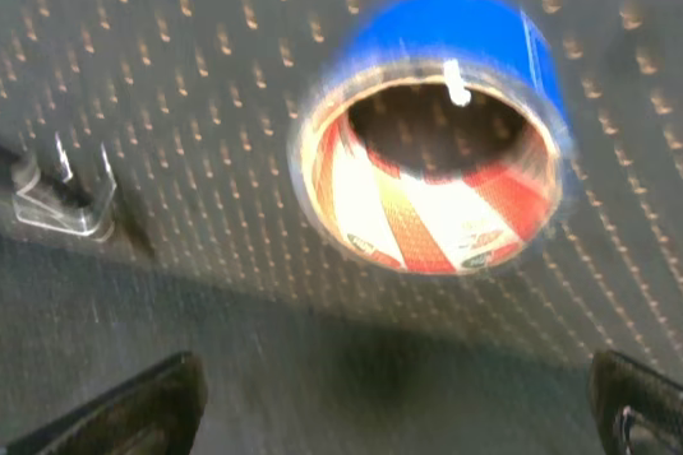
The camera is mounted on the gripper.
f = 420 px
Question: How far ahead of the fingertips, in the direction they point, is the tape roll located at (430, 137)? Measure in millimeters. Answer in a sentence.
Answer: Moving straight along its axis, the tool tip reaches the level of the tape roll located at (430, 137) after 92 millimeters.

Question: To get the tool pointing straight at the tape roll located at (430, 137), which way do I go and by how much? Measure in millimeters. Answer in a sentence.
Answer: The planar move that aligns the end effector with the tape roll located at (430, 137) is 11 millimeters right and 27 millimeters up.

